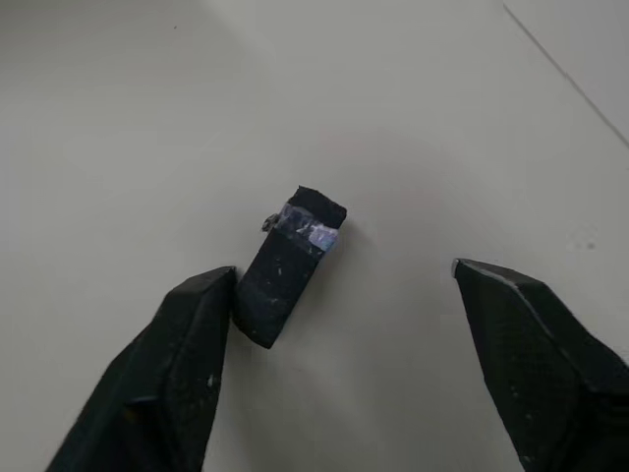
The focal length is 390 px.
Distance of the small black block at (287, 263) from the lens? Round it.

around 4in

Now determine: the surface at (520, 408) or the surface at (394, 316), which is farther from the camera?

the surface at (394, 316)

For this image, determine the depth of the surface at (263, 258). Round it.

around 4in

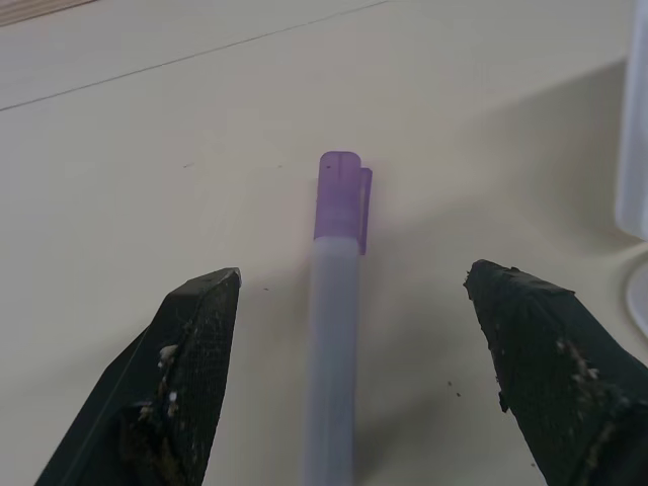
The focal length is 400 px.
Distance of the purple marker at (338, 294) from the lens? Round it.

around 5in

Now determine: the surface at (632, 150) or the surface at (210, 58), which is farther from the camera?

the surface at (210, 58)

For this image, determine the depth of the surface at (452, 143). Round it.

around 7in

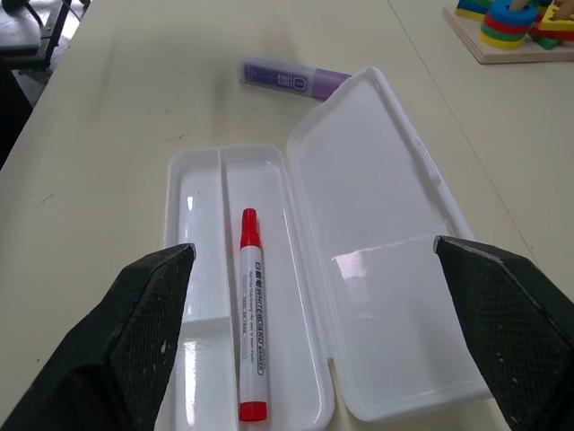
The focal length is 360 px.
Distance of the red marker at (250, 326) from the lens? Round it.

around 8in

Now determine: the surface at (233, 174) or the surface at (323, 180), which is farther from the camera?

the surface at (233, 174)

For this image, determine the depth of the surface at (46, 171). Round it.

around 11in

